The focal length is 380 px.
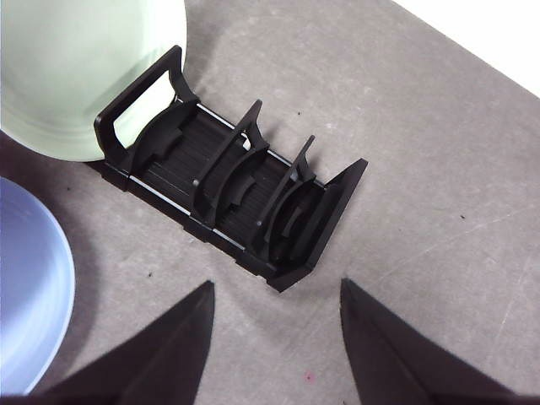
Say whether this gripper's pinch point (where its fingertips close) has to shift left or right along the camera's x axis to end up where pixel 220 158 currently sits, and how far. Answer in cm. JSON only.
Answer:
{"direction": "left", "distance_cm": 4.6}

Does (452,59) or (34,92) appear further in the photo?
(452,59)

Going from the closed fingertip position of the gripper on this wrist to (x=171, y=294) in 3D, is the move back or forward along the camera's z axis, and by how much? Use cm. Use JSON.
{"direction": "forward", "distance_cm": 19.2}

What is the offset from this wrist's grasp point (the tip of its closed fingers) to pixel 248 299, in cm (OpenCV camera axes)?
(-2.6, 5.6, 20.9)

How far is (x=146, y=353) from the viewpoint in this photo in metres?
0.079

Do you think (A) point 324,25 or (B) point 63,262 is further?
(A) point 324,25

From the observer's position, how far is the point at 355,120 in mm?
457

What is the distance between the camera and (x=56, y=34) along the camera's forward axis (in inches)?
11.51

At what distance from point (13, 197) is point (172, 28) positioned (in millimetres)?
197

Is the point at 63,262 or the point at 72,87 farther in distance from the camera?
the point at 72,87

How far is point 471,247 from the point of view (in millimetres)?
428

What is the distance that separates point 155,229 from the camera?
1.094 ft

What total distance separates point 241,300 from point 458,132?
363 millimetres

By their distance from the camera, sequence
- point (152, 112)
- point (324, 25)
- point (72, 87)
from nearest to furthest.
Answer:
point (72, 87), point (152, 112), point (324, 25)

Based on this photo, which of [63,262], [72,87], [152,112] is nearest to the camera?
[63,262]

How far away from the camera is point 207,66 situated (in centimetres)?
42.5

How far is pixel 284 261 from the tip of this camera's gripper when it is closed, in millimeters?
217

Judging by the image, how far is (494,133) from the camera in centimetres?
52.0

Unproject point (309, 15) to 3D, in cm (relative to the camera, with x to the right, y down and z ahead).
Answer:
(4.3, -24.8, 50.9)

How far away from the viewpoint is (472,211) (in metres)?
0.451

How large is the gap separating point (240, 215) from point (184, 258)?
63mm

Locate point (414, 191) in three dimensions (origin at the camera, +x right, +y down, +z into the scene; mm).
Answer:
(158, -11, 437)

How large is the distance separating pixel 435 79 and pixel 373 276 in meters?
0.314

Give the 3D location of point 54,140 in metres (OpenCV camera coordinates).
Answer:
(-0.166, -0.046, 0.287)

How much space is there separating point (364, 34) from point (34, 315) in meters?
0.498

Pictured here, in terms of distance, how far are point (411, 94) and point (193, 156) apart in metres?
0.307

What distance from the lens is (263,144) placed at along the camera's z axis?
14.56 inches
